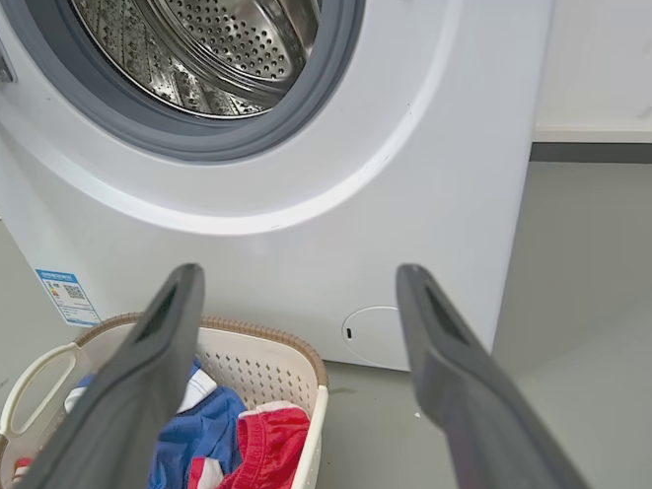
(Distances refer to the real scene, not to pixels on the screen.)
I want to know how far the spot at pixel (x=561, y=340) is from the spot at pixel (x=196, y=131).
54.1 centimeters.

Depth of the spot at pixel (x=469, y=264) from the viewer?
48.5 centimeters.

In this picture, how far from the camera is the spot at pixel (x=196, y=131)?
49.2 centimeters.

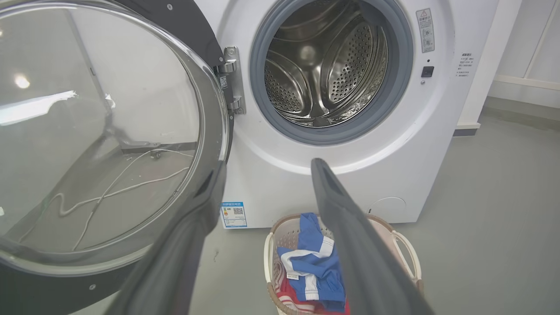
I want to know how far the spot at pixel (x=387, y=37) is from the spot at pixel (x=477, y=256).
65.0 centimeters.

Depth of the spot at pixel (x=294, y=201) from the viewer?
61.2 centimeters.

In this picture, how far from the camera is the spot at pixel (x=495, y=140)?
110.0 centimeters.

